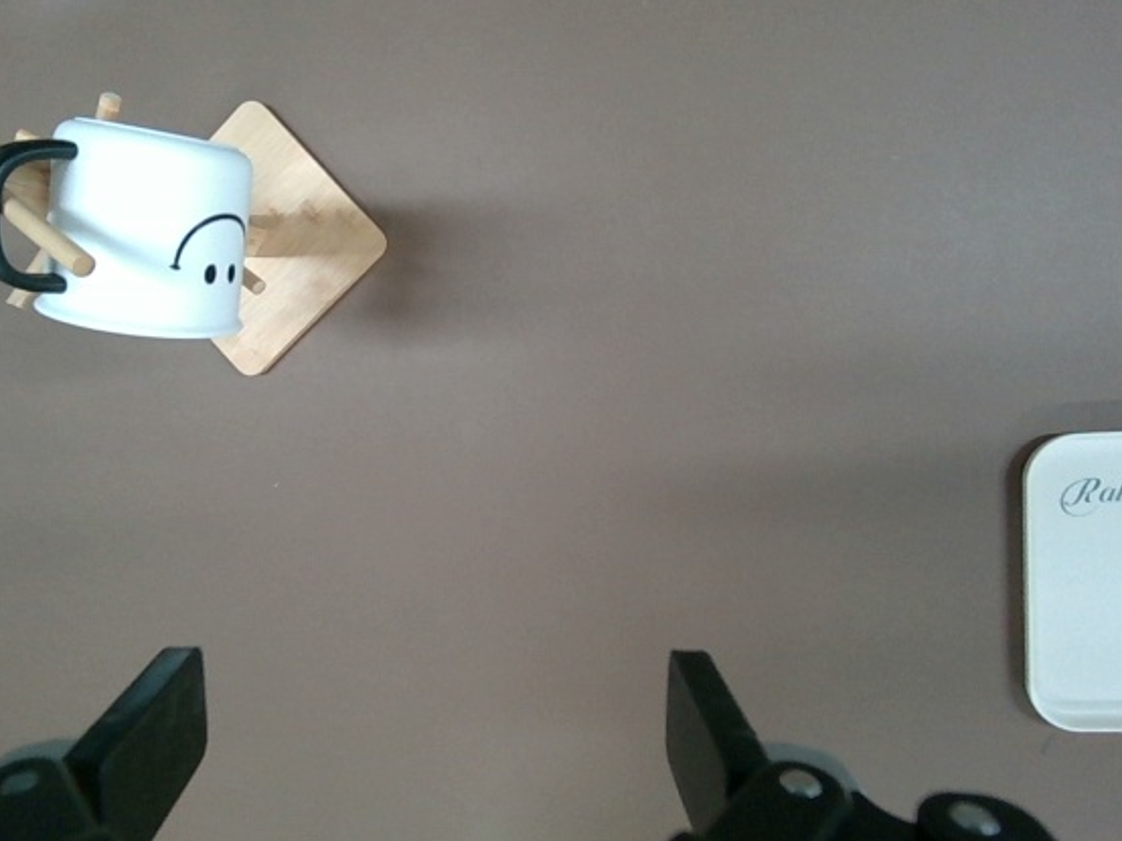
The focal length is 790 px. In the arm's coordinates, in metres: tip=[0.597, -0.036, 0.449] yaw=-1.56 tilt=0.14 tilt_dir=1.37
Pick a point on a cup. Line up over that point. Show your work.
Cup: at (152, 203)
Where the gripper would land: (554, 440)
Error right in the picture ≈ -0.155 m
Error up in the picture ≈ 0.138 m
Picture right, in the arm's axes = (cos(yaw), sin(yaw)) = (cos(-1.56), sin(-1.56)) = (0.011, -1.000)
Picture up, in the arm's axes = (-sin(yaw), cos(yaw)) = (1.000, 0.011)
Move = error right · picture right + error up · picture up = -0.155 · (0.011, -1.000) + 0.138 · (1.000, 0.011) = (0.136, 0.157) m
Goal = tip + move = (0.597, -0.036) + (0.136, 0.157) = (0.733, 0.121) m
Length of the move = √(0.136² + 0.157²) = 0.208 m
Lined up before the move (within 0.02 m)? 0.208 ≥ 0.02, so no
